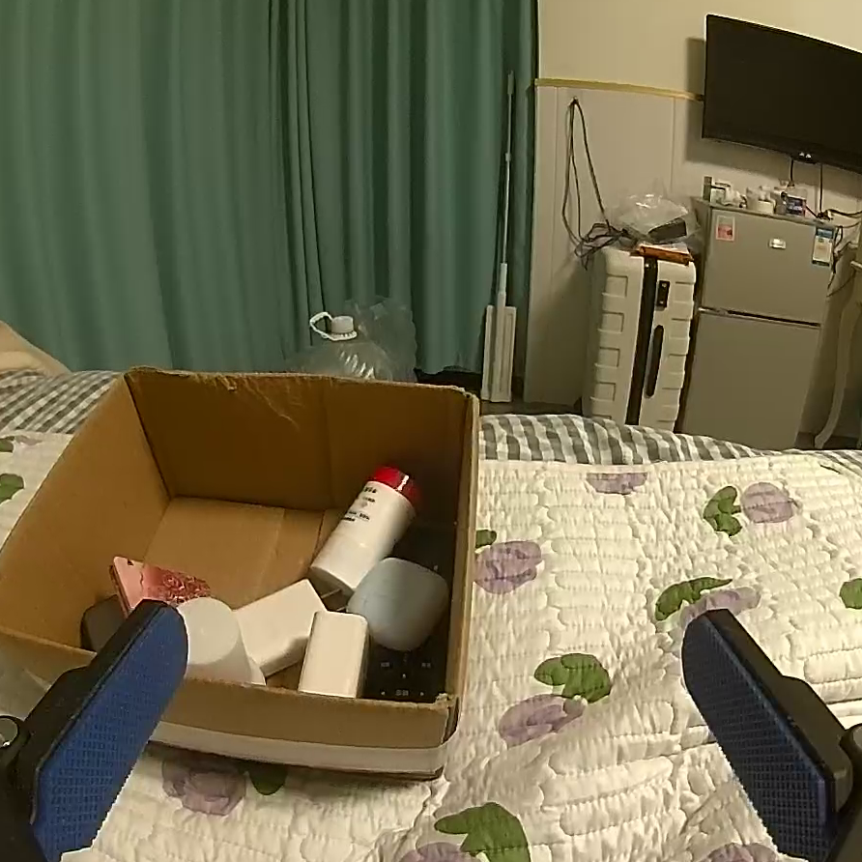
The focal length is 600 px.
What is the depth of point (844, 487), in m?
0.379
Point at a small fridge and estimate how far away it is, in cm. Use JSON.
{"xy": [762, 263], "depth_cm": 145.6}
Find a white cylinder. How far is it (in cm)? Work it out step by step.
Location: (376, 520)
Endpoints: (326, 592), (407, 475)
Apparent size = √((407 - 326)² + (592 - 475)²) = 142 px
True size ≈ 8.3 cm
Depth = focal length × true size / apparent size = 600 × 8.3 / 142 = 35.1 cm
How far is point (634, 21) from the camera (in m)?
1.567
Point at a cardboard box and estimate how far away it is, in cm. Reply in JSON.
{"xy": [215, 476], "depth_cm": 38.7}
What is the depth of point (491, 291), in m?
2.157
